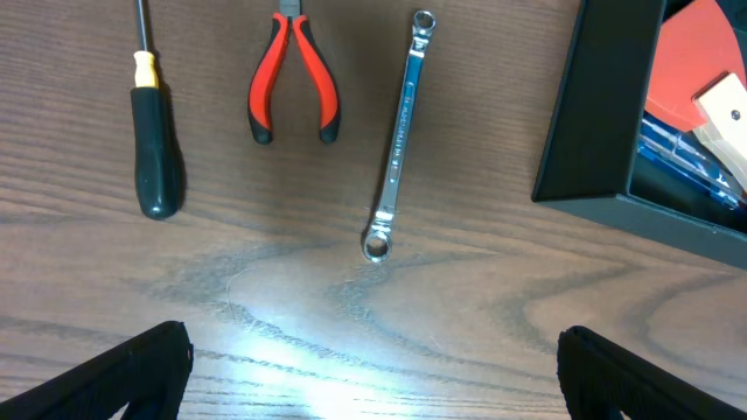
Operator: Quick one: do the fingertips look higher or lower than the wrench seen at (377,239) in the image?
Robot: The fingertips are lower in the image.
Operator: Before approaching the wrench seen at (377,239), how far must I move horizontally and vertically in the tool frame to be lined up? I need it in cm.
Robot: You'd move 0.1 centimeters right and 5.2 centimeters down.
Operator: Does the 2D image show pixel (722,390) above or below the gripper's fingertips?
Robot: Pixel (722,390) appears below the gripper's fingertips in the 2D image.
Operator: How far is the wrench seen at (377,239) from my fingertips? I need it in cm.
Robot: It's 14.9 centimeters.
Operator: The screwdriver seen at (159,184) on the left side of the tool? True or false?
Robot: True
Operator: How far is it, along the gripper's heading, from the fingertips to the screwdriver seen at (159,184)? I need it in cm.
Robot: That'd be 12.5 centimeters.
